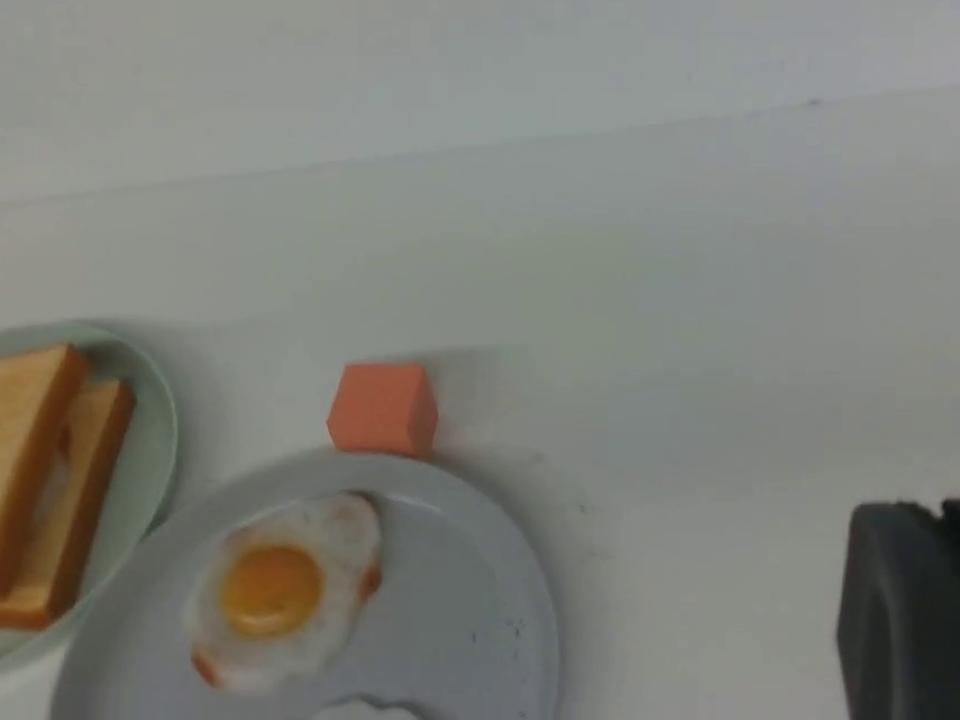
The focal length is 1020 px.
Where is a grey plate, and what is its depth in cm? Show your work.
Location: (453, 650)
Edges: (111, 585), (546, 585)
Apparent size = 546 − 111 = 435 px
True size ≈ 17.1 cm
Depth = focal length × true size / apparent size = 1020 × 17.1 / 435 = 40.1 cm
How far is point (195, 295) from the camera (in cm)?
53.0
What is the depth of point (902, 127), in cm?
53.6
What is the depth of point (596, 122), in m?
0.568
